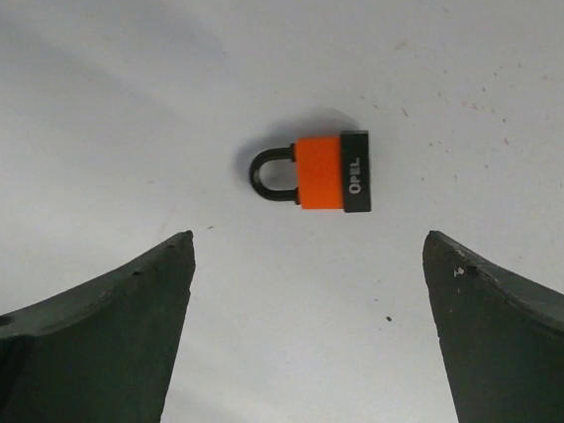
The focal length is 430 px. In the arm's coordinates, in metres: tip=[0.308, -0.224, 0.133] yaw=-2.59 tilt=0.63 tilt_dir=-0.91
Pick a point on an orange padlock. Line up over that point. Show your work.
Orange padlock: pixel (331, 159)
Spot straight below the gripper: (322, 178)
Error right in the image ≈ 0.004 m
Error up in the image ≈ 0.010 m
Image right, in the arm's axes = (cos(yaw), sin(yaw)) = (cos(-2.59), sin(-2.59)) = (-0.852, -0.524)
Image up, in the arm's axes = (-sin(yaw), cos(yaw)) = (0.524, -0.852)
Move = error right · image right + error up · image up = 0.004 · (-0.852, -0.524) + 0.010 · (0.524, -0.852) = (0.002, -0.011) m
Target = tip + move = (0.308, -0.224) + (0.002, -0.011) = (0.310, -0.235) m
Distance to move = √(0.002² + (-0.011)²) = 0.011 m
Lined up already (within 0.02 m)? 0.011 < 0.02, so yes
